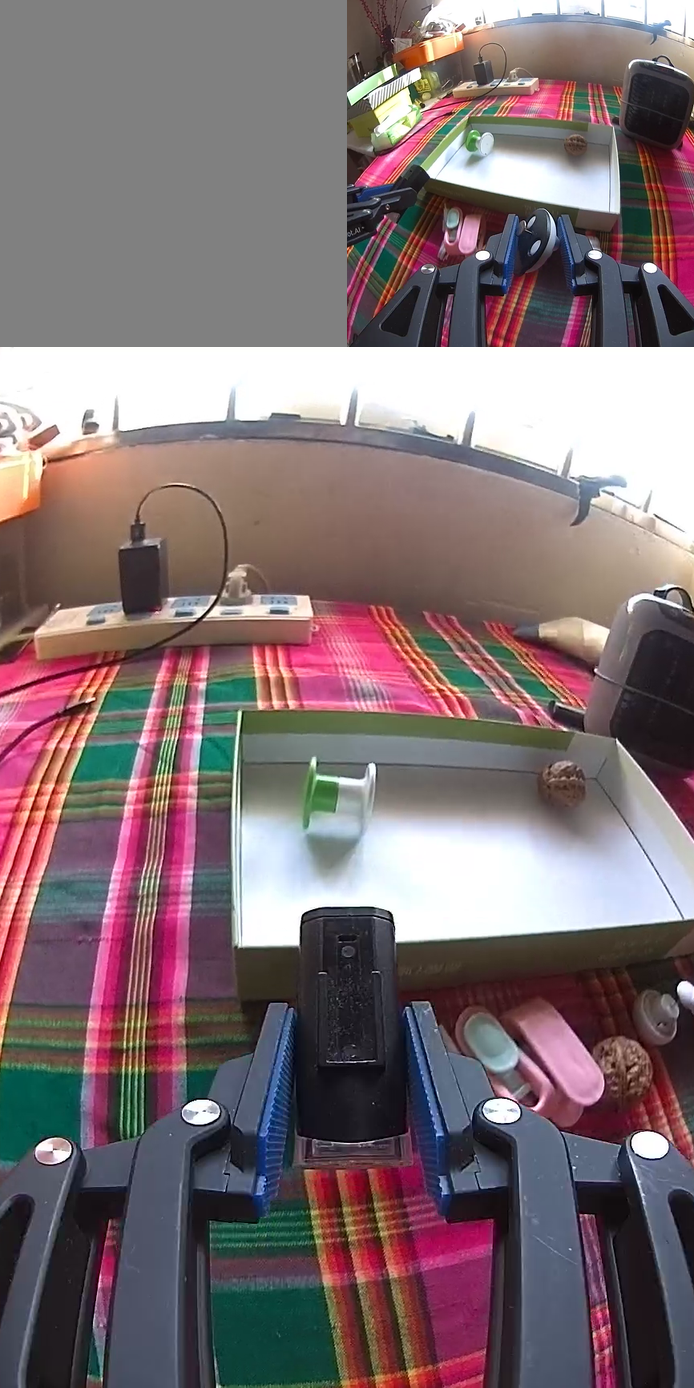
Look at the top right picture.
(1) Would the plaid cloth near (687,212) be farther from the viewpoint than the surface at (427,167)? (yes/no)
Solution: No.
(2) Distance of the grey fan heater near (657,105) from the lens in m?
Solution: 0.195 m.
(3) Quick one: depth of the surface at (417,141) in m?
Solution: 0.349 m.
